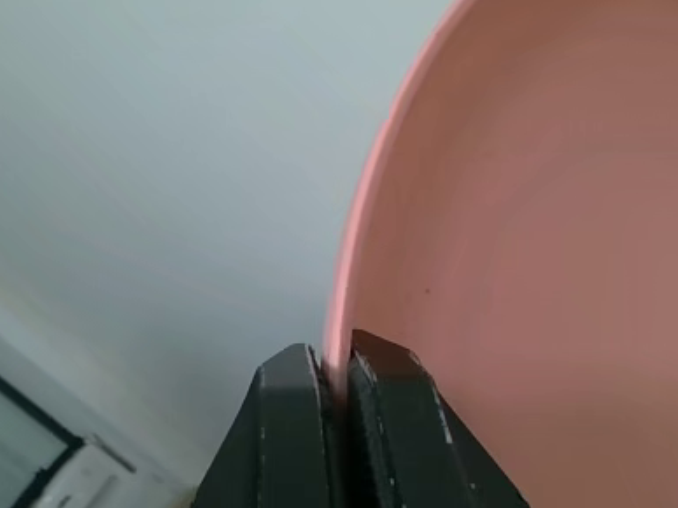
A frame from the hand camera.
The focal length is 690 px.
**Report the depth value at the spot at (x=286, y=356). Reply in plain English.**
From where the picture was taken, the spot at (x=286, y=356) is about 8.6 cm away.

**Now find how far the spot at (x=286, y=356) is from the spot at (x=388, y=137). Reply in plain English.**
The spot at (x=388, y=137) and the spot at (x=286, y=356) sit about 3.2 cm from each other.

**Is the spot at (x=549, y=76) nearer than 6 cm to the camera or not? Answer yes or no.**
no

